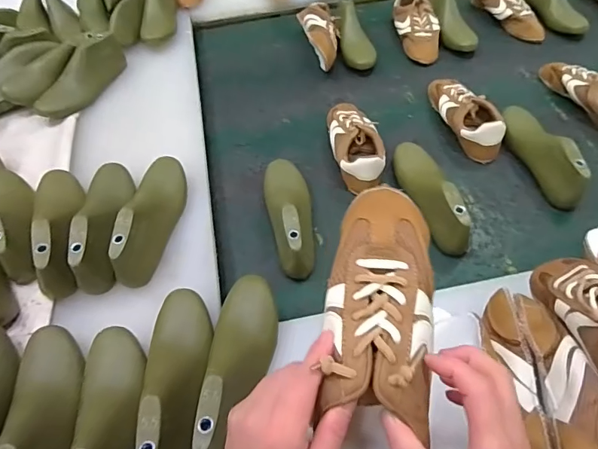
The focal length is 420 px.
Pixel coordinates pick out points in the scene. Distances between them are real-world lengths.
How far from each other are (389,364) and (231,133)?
2.182 feet

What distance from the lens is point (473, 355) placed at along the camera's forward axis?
11.33 inches

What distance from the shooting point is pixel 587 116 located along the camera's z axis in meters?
0.831

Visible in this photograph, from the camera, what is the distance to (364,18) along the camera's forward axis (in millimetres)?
1043

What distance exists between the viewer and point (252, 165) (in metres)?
0.812

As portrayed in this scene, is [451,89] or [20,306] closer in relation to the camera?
[20,306]

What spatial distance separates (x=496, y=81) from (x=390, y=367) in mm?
835

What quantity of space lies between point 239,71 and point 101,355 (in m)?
0.683

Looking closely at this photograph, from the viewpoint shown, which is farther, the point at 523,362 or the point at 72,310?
the point at 72,310

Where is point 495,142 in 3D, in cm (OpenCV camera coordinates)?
(34.6, -14.5, 74.5)

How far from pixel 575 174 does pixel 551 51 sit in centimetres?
45.9

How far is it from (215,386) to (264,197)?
35.0 cm

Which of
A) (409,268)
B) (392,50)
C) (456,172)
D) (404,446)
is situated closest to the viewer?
(404,446)

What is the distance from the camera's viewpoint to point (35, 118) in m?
0.857

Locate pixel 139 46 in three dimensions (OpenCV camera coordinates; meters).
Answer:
(-0.358, -0.400, 0.953)

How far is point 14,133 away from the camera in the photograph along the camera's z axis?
2.596 ft

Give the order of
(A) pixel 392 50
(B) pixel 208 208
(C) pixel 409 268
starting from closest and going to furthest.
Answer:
(C) pixel 409 268, (B) pixel 208 208, (A) pixel 392 50

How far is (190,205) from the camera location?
0.682m

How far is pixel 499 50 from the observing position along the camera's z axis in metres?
0.986

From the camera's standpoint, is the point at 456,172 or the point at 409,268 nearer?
the point at 409,268

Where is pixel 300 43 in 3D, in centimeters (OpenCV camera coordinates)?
(0.3, -45.0, 105.5)

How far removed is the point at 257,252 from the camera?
2.266 ft

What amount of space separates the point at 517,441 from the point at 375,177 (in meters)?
0.503
